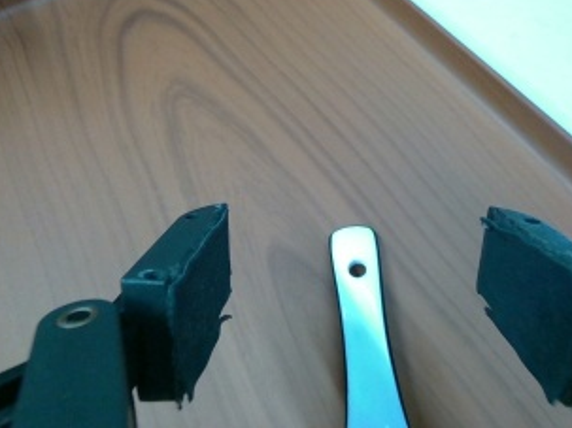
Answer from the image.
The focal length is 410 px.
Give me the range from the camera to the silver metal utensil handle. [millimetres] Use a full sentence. The distance from the camera to the silver metal utensil handle is 120 mm.
